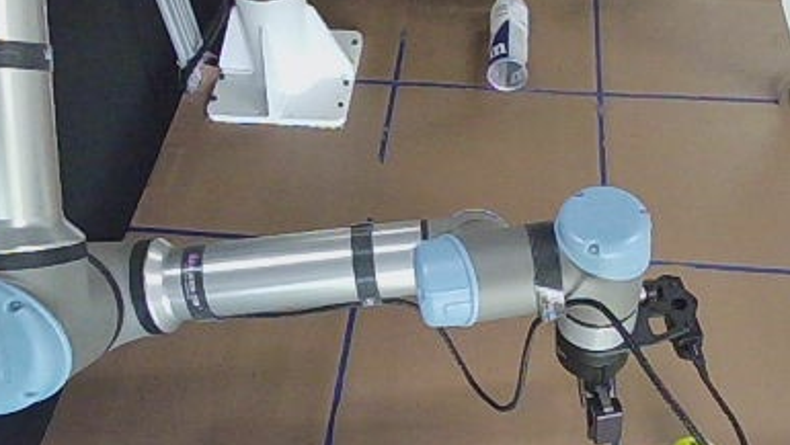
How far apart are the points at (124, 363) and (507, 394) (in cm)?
56.8
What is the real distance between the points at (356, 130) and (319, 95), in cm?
10.8
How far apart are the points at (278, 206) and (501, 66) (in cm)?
52.1
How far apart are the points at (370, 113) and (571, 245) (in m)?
0.924
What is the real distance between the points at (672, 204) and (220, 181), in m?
0.787
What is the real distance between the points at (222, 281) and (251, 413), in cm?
41.1
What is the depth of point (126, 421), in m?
1.073
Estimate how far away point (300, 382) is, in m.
1.110
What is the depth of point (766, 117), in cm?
142.3
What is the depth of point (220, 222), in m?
1.277
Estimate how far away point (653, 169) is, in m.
1.353
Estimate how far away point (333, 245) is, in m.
0.729
